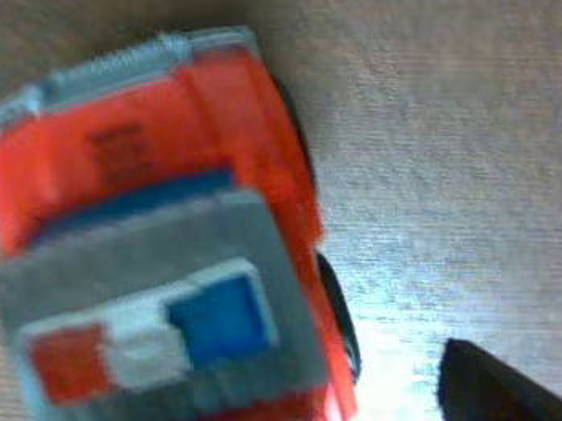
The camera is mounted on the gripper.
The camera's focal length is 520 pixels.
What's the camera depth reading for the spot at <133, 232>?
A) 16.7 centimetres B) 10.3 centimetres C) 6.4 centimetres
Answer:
C)
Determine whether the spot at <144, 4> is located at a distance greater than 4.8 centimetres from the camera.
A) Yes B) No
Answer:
A)
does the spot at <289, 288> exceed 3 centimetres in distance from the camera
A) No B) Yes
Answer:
B)
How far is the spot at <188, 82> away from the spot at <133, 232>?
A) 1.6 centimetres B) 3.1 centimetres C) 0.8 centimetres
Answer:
B)
